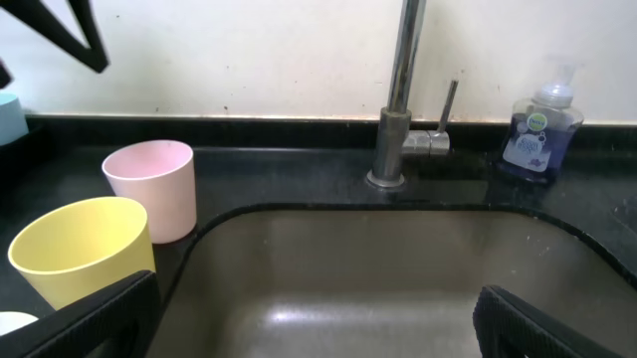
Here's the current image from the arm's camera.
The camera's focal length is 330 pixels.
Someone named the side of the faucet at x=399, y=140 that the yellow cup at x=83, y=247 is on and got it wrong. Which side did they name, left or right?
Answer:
right
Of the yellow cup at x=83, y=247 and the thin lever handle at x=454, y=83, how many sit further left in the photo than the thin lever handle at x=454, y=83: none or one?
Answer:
one
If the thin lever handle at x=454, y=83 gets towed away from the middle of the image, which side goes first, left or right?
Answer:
right
